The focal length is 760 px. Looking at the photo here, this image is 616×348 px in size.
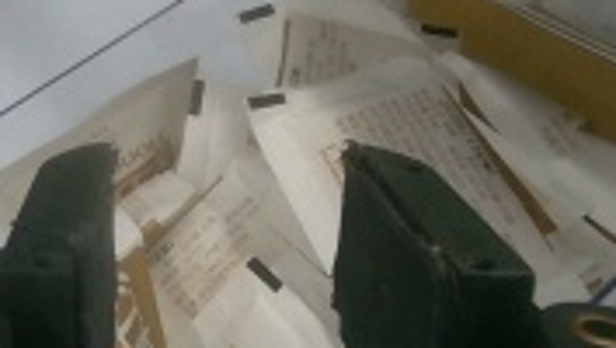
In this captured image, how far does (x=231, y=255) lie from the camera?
0.554 feet

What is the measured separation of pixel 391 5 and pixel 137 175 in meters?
0.08

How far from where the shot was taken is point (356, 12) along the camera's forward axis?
0.21m

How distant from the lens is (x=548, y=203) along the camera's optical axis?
188 mm

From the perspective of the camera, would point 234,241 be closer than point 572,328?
No

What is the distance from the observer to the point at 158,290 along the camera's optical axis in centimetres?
17.1

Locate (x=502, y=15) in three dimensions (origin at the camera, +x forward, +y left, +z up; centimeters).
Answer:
(20.3, -4.8, 4.0)

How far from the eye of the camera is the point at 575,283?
0.550ft

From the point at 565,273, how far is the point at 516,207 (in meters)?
0.02

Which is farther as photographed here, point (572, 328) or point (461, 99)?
point (461, 99)

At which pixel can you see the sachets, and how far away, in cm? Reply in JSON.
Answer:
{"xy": [398, 127], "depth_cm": 17.3}

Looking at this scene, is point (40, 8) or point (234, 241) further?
point (40, 8)

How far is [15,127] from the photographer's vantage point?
0.18 metres

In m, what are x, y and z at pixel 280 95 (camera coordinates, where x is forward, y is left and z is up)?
(0.170, 0.007, 0.017)

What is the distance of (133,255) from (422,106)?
0.07 metres

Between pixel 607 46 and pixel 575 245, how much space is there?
5.2 cm

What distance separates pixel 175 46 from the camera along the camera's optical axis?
0.20m

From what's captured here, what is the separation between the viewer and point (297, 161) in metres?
0.16
